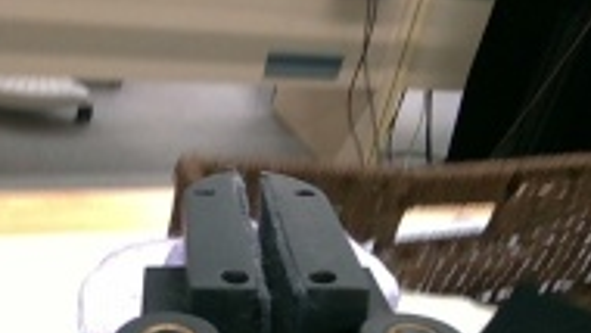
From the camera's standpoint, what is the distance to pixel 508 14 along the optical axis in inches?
67.13

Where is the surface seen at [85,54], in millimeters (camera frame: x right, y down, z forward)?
(-477, -256, 1491)

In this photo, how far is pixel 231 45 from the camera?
164.7cm

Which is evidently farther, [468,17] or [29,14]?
[468,17]

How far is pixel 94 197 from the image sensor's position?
548 millimetres

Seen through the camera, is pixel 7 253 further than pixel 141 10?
No

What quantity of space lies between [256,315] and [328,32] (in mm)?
1708

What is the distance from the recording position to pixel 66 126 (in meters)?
2.01

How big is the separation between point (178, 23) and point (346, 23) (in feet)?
1.46

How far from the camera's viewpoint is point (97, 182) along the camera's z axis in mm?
1757

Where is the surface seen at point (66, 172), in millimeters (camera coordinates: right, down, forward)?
(-620, 16, 1763)

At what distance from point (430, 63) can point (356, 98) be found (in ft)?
0.73

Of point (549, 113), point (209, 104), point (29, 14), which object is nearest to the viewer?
point (29, 14)

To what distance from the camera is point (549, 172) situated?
0.48m

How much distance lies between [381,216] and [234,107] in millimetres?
2049

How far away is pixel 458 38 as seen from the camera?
193.6cm

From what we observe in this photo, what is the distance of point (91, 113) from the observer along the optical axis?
2.09m

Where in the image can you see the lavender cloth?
(122, 303)
